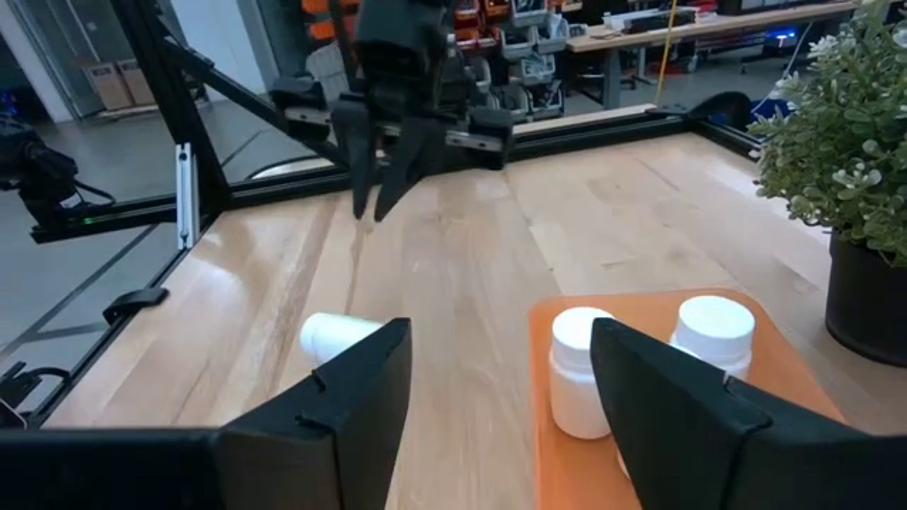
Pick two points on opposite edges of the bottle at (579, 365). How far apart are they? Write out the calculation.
Actual size ≈ 7.5 cm
Edges: (579, 437), (580, 308)
Apparent size = √((580 - 579)² + (437 - 308)²) = 129 px
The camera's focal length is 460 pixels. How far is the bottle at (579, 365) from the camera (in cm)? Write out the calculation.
Depth = focal length × actual size / apparent size = 460 × 7.5 / 129 = 26.7 cm
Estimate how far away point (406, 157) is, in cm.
32.3
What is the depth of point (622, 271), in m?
0.406
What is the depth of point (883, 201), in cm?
21.0
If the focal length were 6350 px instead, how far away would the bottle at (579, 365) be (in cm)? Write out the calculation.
Depth = focal length × actual size / apparent size = 6350 × 7.5 / 129 = 369.2 cm
